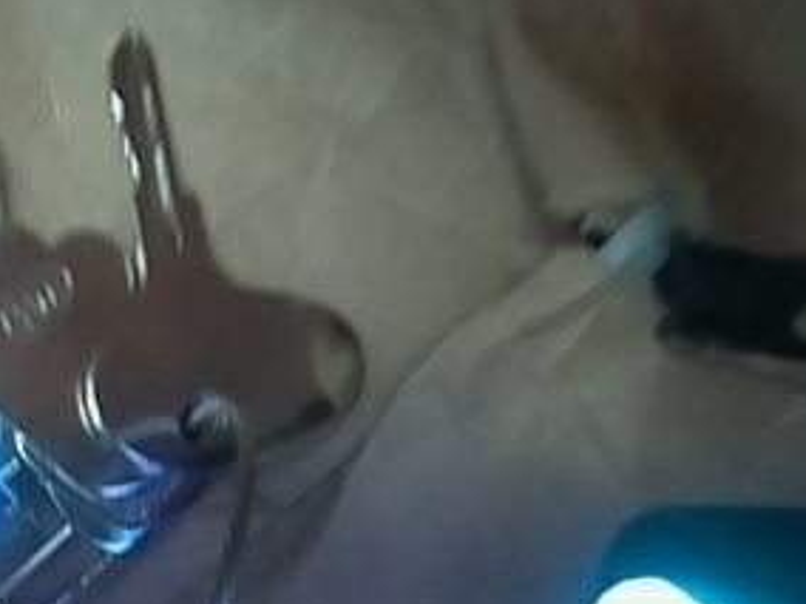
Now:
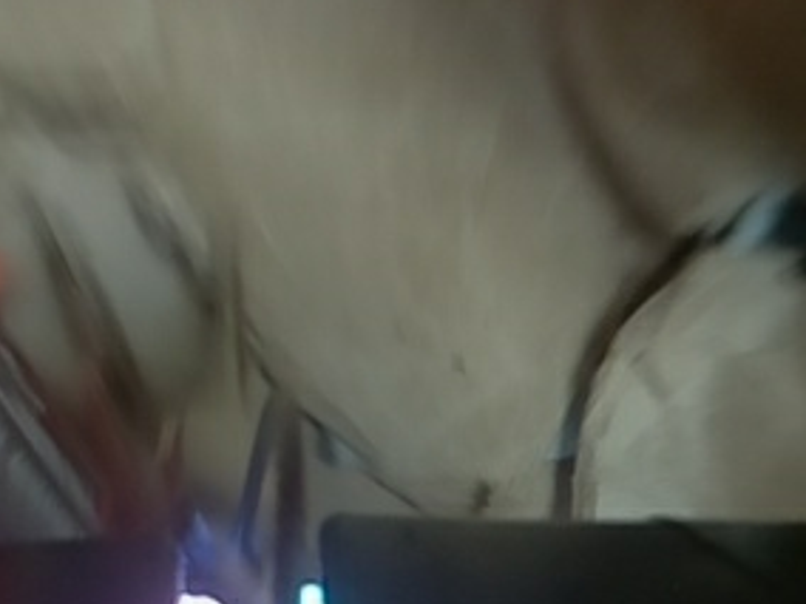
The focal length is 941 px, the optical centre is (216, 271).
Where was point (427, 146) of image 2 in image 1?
[300, 59]
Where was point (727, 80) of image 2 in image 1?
[653, 44]
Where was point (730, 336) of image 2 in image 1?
[583, 356]
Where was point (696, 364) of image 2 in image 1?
[535, 381]
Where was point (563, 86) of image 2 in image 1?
[486, 30]
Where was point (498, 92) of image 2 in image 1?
[410, 22]
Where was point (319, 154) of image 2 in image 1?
[161, 34]
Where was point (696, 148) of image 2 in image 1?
[598, 121]
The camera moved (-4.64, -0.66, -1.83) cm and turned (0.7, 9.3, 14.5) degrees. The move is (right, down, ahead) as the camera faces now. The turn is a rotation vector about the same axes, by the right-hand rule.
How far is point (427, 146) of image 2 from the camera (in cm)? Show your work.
In image 1: (300, 59)
Lens distortion: small
Corrected for the turn = (300, 59) rotated by (-0.7, -9.3, -14.5) degrees = (94, 75)
Parallax in x = 94 - 427 = -333 px
Pixels from centre = 94 - 216 = -122 px
Depth = (focal length · move right - pixels from centre · move ahead) / parallax = (941 · (-4.64) - (-122) · (-1.83)) / (-333) = (-4366.24 - 223.26) / (-333) = -4589.5 / (-333) = 13.8 cm
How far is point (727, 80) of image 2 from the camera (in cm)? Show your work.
In image 1: (653, 44)
Lens distortion: too large to triangulate
Estimated depth ≈ 12.5 cm
